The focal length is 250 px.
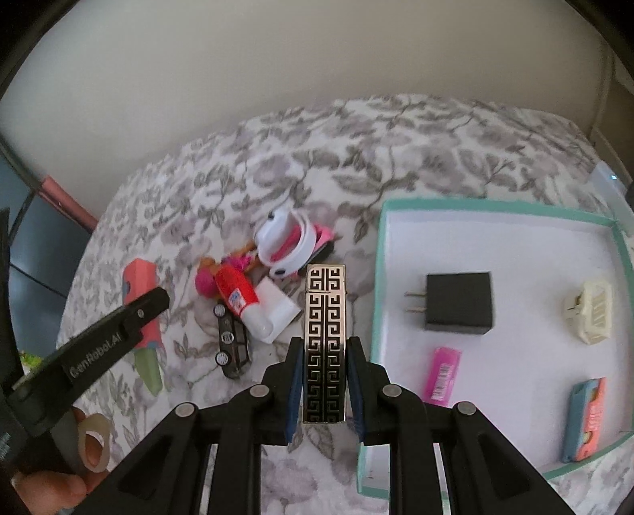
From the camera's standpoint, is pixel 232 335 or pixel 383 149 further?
pixel 383 149

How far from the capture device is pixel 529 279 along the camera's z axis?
0.156 meters

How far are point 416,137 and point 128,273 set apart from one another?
0.345 m

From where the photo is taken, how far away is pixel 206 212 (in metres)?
0.331

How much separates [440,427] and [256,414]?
59 mm

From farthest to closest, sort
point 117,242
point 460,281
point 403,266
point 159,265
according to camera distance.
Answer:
point 117,242
point 159,265
point 403,266
point 460,281

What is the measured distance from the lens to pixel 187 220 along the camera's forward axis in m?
0.334

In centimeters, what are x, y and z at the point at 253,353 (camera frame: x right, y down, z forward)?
(-5.8, 8.7, 20.8)

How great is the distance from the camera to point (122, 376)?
9.71 inches

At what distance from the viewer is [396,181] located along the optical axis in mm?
251

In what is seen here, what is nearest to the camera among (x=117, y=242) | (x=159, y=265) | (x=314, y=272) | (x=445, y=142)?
(x=314, y=272)

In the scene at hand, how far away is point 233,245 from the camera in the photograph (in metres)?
0.281

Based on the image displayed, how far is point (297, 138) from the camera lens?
352 mm

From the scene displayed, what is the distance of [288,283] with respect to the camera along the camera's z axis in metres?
0.232

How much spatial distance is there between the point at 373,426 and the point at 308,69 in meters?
0.513

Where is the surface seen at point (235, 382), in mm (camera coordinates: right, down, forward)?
(-77, 114, 199)

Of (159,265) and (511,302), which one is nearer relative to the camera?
(511,302)

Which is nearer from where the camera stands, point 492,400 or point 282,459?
point 492,400

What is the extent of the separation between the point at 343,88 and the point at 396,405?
0.487m

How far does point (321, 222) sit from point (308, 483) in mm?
246

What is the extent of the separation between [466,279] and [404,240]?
0.073 meters

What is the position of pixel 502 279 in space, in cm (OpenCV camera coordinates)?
(15.6, 1.5, 16.6)

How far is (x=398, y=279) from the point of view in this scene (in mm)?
197
